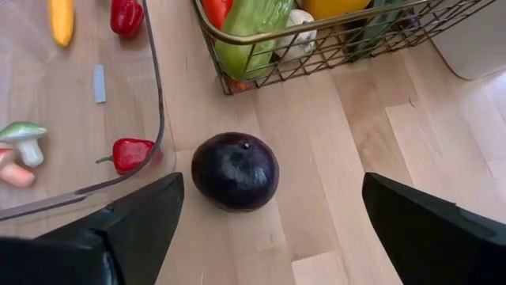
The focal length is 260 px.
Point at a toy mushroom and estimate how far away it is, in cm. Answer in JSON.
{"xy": [24, 141], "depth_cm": 20.1}
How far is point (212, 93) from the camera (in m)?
0.26
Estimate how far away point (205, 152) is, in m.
0.19
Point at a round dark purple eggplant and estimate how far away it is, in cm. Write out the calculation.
Position in the image: (235, 169)
Edges: (191, 171), (278, 171)
Apparent size = 278 - 191 = 87 px
True size ~ 6.6 cm
Depth = focal length * true size / apparent size = 260 * 6.6 / 87 = 19.7 cm
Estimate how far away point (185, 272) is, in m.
0.21
